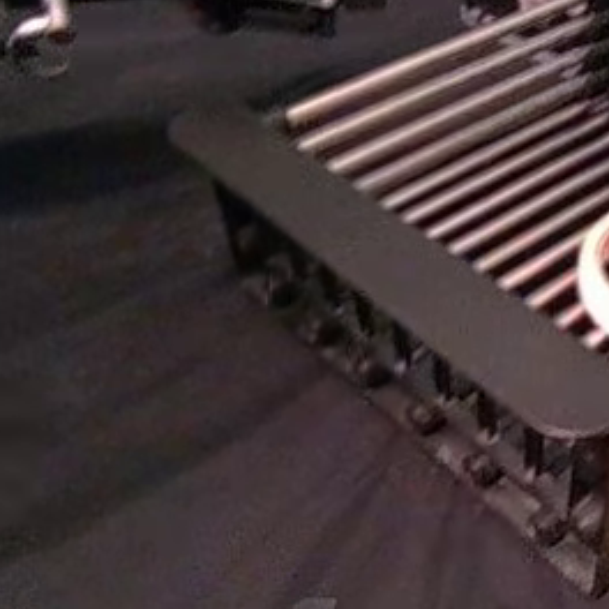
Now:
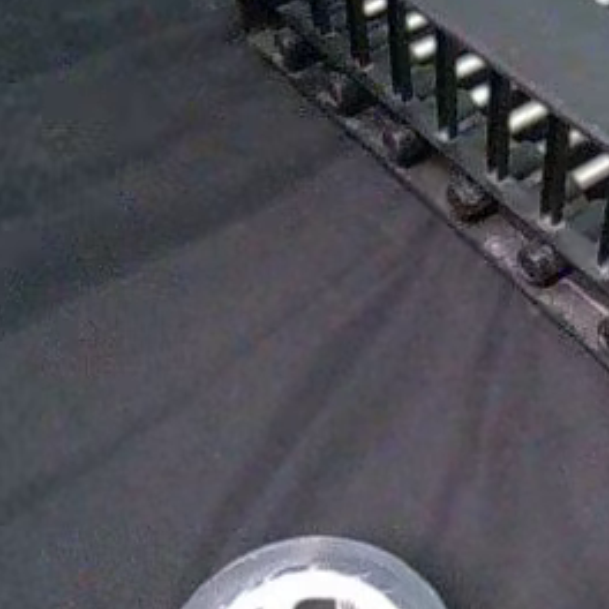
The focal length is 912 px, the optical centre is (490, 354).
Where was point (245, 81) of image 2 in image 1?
[240, 319]
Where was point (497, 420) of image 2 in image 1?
[450, 602]
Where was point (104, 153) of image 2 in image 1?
[126, 388]
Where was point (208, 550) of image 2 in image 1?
out of view
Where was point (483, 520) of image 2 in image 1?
out of view
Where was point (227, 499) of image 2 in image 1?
out of view
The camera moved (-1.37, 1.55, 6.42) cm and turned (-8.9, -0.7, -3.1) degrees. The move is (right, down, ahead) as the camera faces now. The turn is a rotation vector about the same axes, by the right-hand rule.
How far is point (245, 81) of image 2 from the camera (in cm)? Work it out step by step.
Match in image 1: (240, 319)
Lens distortion: small
Corrected for the turn = (240, 319) rotated by (8.9, 0.7, 3.1) degrees = (253, 162)
Disparity in y = 162 - 81 = 81 px
Pixels from centre = 162 - 354 = -192 px
Depth = (focal length * move down - pixels from centre * move ahead) / disparity = (912 * 1.55 - (-192) * 6.42) / 81 = (1413.6 - (-1232.64)) / 81 = 2646.24 / 81 = 32.7 cm
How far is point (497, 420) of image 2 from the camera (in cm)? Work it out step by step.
Match in image 1: (450, 602)
Lens distortion: small
Corrected for the turn = (450, 602) rotated by (8.9, 0.7, 3.1) degrees = (453, 453)
Disparity in x = 453 - 497 = -44 px
Pixels from centre = 453 - 490 = -37 px
Depth = (focal length * move right - pixels from centre * move ahead) / disparity = (912 * (-1.37) - (-37) * 6.42) / (-44) = (-1249.44 - (-237.54)) / (-44) = -1011.9 / (-44) = 23.0 cm
